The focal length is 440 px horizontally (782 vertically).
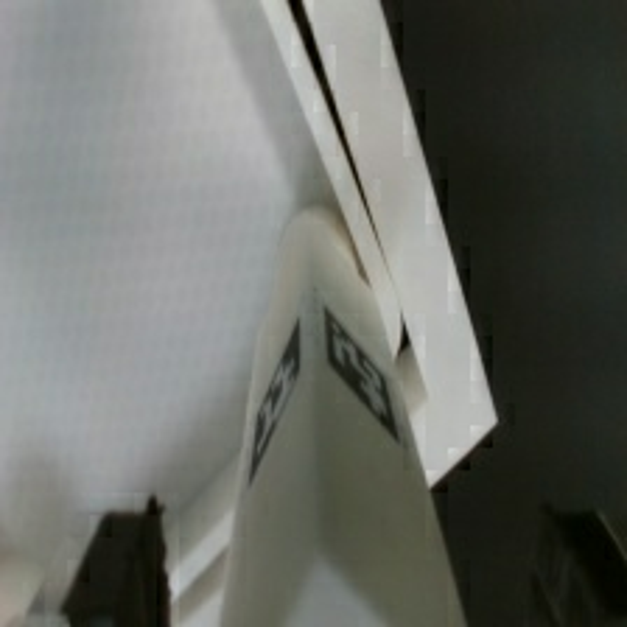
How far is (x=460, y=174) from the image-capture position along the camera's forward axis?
0.582ft

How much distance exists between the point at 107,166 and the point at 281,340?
9.5 centimetres

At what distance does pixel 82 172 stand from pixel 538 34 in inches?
6.98

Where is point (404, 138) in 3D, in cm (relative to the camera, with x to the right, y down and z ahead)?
(2.9, -3.2, 14.7)

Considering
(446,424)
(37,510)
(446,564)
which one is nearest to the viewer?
(446,564)

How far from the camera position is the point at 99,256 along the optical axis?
17.8 centimetres

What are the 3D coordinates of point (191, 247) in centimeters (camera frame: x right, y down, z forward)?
(-5.1, -1.4, 17.9)

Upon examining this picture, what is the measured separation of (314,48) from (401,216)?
4.4 centimetres

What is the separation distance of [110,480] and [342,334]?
0.451 ft

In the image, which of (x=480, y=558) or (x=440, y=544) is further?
(x=480, y=558)

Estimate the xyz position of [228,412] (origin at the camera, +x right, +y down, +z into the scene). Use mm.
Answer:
(-39, 26, 193)

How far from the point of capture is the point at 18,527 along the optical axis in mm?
200

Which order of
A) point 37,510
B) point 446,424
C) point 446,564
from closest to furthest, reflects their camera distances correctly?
point 446,564
point 446,424
point 37,510

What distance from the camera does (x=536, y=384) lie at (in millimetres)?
197

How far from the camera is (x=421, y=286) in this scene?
0.158 metres

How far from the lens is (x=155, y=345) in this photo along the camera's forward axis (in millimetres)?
186

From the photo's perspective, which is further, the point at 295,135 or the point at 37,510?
the point at 37,510

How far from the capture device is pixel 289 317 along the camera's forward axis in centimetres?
12.0

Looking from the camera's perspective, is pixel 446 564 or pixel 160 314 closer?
pixel 446 564

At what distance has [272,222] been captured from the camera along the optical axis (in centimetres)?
17.8

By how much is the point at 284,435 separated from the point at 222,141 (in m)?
0.104

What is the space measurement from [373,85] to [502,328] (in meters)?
0.090

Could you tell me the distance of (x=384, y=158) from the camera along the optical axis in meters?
0.148
